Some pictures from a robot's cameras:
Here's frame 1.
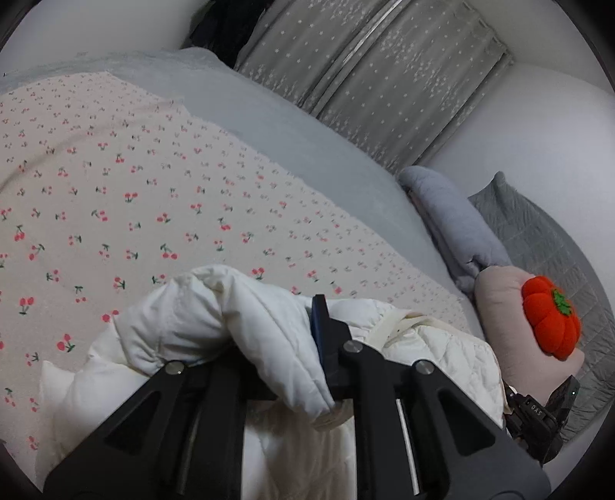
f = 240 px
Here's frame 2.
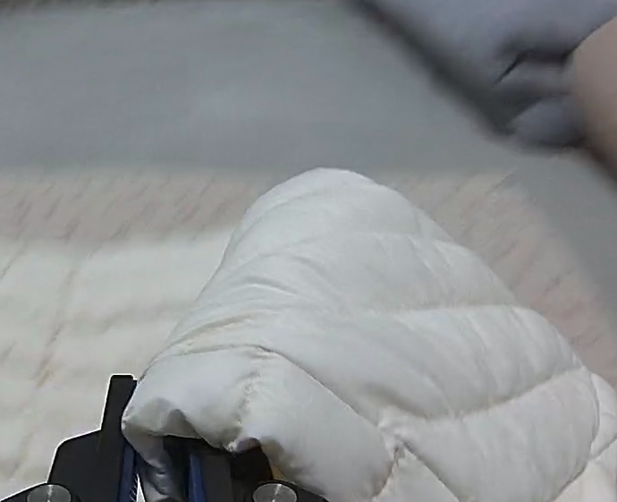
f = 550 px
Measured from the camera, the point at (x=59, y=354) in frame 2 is 280 mm away.
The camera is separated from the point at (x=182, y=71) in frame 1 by 550 mm.
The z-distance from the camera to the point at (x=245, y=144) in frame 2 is 628 mm.
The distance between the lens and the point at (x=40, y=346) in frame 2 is 281 mm.
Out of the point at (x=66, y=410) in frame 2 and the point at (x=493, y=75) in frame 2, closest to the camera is the point at (x=66, y=410) in frame 2.
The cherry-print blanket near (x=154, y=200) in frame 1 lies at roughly 201 mm from the camera.
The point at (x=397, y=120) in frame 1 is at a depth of 1933 mm.
